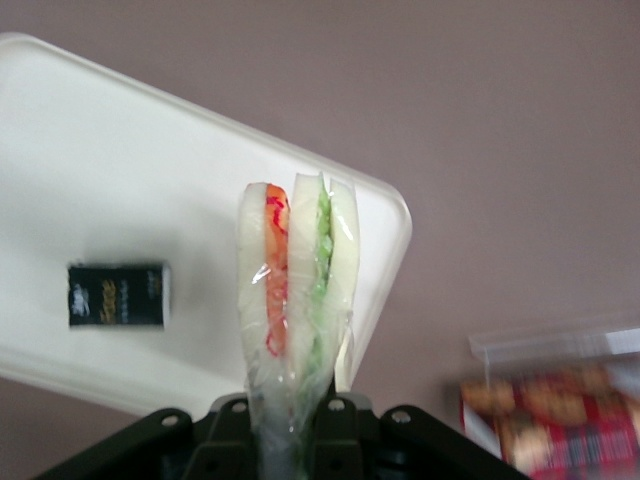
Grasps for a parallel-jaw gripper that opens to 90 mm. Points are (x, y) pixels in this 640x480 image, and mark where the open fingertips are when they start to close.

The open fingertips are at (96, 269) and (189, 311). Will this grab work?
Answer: No

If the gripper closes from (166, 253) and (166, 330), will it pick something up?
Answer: Yes

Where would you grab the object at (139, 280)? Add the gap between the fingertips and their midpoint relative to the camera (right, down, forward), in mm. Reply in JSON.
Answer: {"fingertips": [[125, 250], [125, 331]], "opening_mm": 72, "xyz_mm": [-173, 44, 334]}

